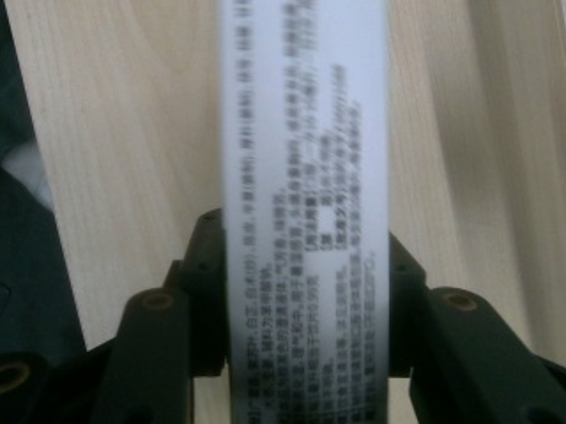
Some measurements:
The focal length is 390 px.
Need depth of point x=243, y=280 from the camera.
It's roughly 2.7 inches from the lens.

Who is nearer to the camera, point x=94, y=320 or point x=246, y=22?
That would be point x=246, y=22.

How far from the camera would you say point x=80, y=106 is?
It's about 5.8 inches away.

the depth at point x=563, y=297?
Somewhere near 6.8 inches.

